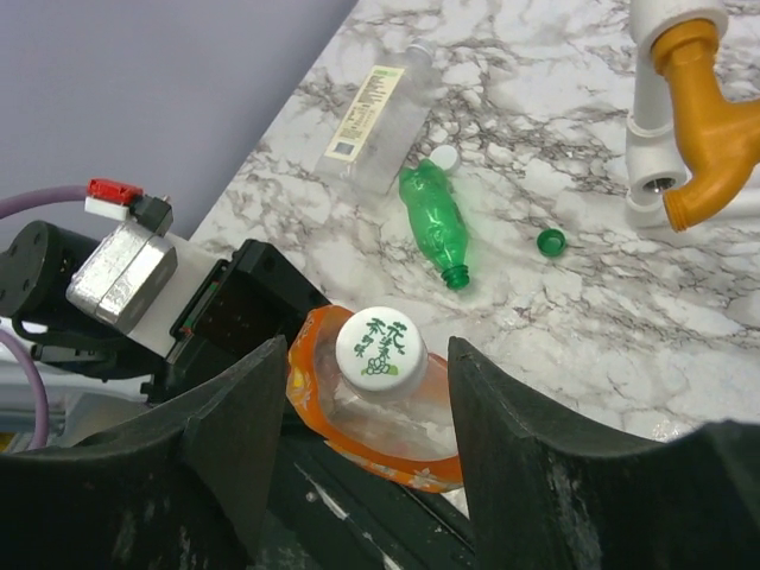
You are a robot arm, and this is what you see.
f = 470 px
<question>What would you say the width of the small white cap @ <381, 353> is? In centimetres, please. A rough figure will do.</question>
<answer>3cm</answer>
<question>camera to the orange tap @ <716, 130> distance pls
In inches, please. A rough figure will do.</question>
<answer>8in</answer>
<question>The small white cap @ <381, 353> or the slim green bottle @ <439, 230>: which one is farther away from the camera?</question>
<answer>The slim green bottle</answer>
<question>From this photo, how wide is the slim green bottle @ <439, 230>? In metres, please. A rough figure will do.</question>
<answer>0.06m</answer>
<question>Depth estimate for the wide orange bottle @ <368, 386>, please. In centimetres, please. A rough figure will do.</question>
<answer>15cm</answer>
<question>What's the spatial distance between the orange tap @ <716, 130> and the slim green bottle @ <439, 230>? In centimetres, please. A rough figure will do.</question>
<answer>33cm</answer>
